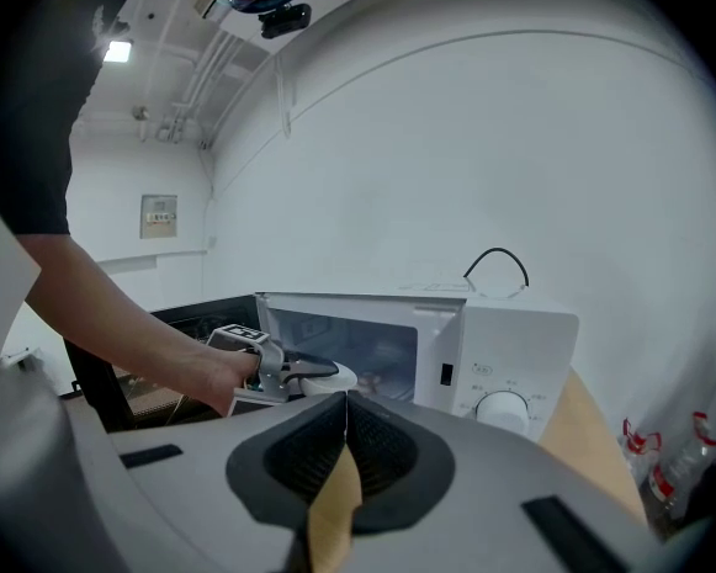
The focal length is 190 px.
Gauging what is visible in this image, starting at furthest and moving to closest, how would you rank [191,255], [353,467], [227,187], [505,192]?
[191,255] → [227,187] → [505,192] → [353,467]

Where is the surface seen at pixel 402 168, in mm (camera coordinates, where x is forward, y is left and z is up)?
(679, -181, 478)

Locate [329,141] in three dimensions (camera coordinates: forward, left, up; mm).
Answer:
(852, 143, 779)

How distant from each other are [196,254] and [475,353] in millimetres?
2735

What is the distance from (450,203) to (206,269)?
2.593 metres

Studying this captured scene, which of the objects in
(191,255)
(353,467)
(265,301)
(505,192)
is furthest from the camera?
(191,255)

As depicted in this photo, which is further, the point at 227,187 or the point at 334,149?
the point at 227,187

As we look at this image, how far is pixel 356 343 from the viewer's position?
0.528m

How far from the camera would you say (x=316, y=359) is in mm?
255

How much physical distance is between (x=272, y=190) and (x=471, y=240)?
1.231 metres

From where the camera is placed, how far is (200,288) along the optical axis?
6.161ft

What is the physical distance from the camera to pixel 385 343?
1.589ft

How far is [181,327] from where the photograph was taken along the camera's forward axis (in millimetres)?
217

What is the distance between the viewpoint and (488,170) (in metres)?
0.515

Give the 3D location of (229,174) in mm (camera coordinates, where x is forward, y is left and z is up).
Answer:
(1561, 1329, 1205)

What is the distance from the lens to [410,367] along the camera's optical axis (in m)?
0.386

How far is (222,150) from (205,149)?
1.511 ft

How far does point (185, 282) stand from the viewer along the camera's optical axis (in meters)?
1.743

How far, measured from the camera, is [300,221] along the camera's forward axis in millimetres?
1020

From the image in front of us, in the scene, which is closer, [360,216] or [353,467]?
[353,467]

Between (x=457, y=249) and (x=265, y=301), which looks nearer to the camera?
(x=265, y=301)

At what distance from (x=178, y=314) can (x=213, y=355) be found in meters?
0.130

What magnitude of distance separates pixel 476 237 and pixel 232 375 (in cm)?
72.7
